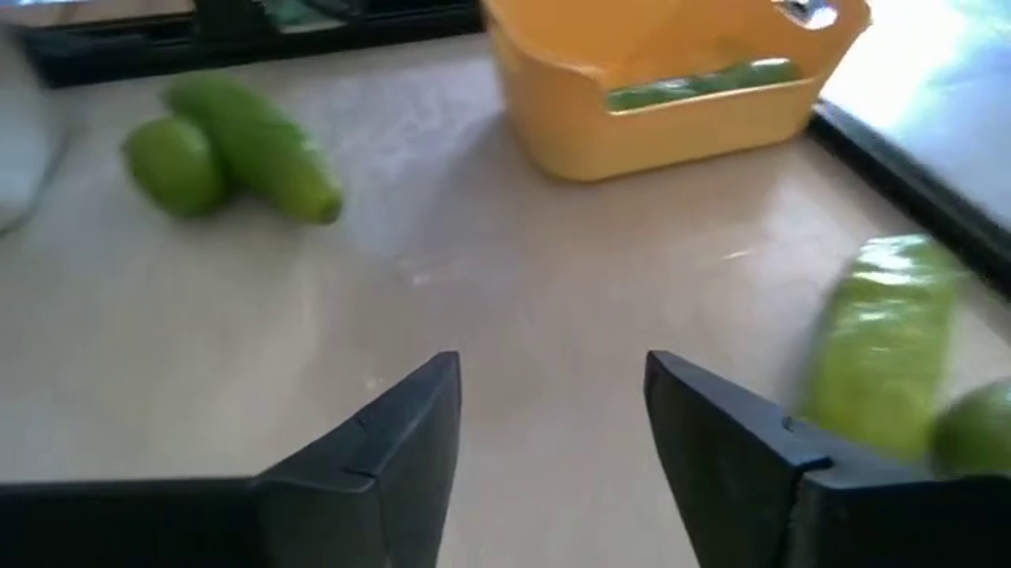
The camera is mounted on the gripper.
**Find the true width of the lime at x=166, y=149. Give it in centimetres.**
About 3.9 centimetres

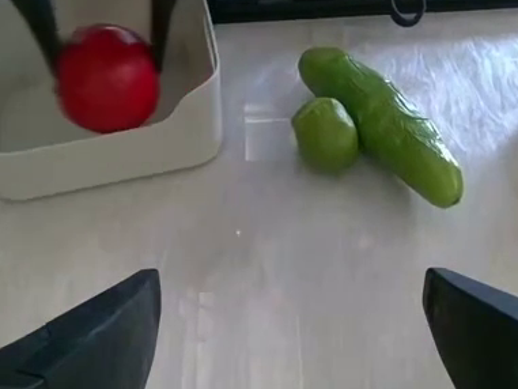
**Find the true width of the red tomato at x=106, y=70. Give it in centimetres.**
About 6.0 centimetres

